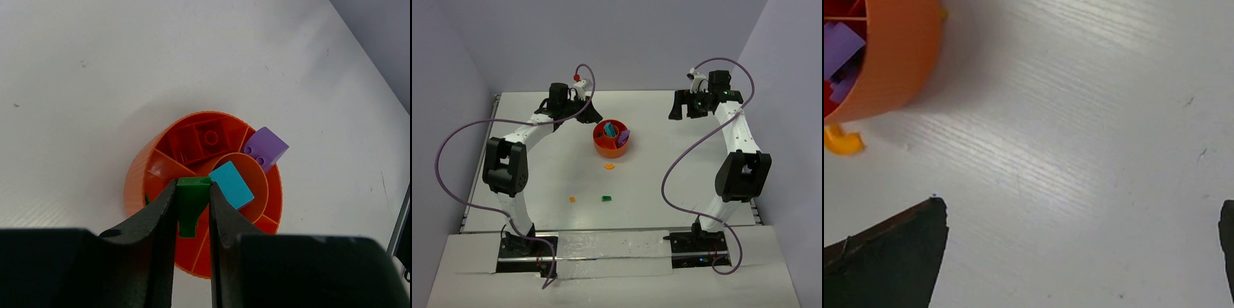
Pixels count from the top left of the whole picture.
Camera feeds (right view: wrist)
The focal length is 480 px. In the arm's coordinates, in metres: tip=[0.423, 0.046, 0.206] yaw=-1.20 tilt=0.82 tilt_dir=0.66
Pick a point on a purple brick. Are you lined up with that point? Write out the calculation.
Purple brick: pixel (832, 51)
Where the gripper would land if it went straight down: (1175, 151)
Error right in the image ≈ -0.181 m
Error up in the image ≈ 0.063 m
Image right, in the arm's axes = (cos(yaw), sin(yaw)) = (cos(-1.20), sin(-1.20)) = (0.362, -0.932)
Image up, in the arm's axes = (-sin(yaw), cos(yaw)) = (0.932, 0.362)
Move = error right × image right + error up × image up = -0.181 × (0.362, -0.932) + 0.063 × (0.932, 0.362) = (-0.007, 0.191) m
Goal = tip + move = (0.423, 0.046) + (-0.007, 0.191) = (0.416, 0.237) m
Length of the move = √((-0.007)² + 0.191²) = 0.191 m
Lined up (within 0.02 m)? 0.191 ≥ 0.02, so no
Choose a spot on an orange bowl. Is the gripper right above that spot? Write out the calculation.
Orange bowl: pixel (901, 8)
Where the gripper would land if it went straight down: (1175, 151)
Error right in the image ≈ -0.168 m
Error up in the image ≈ 0.094 m
Image right, in the arm's axes = (cos(yaw), sin(yaw)) = (cos(-1.20), sin(-1.20)) = (0.362, -0.932)
Image up, in the arm's axes = (-sin(yaw), cos(yaw)) = (0.932, 0.362)
Move = error right × image right + error up × image up = -0.168 × (0.362, -0.932) + 0.094 × (0.932, 0.362) = (0.027, 0.191) m
Goal = tip + move = (0.423, 0.046) + (0.027, 0.191) = (0.450, 0.237) m
Length of the move = √(0.027² + 0.191²) = 0.193 m
Lined up (within 0.02 m)? 0.193 ≥ 0.02, so no
